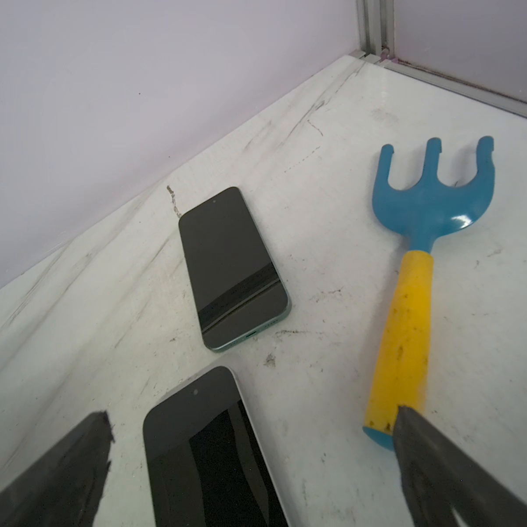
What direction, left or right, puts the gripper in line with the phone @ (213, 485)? Left.
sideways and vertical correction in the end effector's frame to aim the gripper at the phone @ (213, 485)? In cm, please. 2.0 cm to the left, then 9.3 cm down.
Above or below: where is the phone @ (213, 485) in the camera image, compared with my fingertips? Below.
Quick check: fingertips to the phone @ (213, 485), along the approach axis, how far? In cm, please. 3.2 cm.
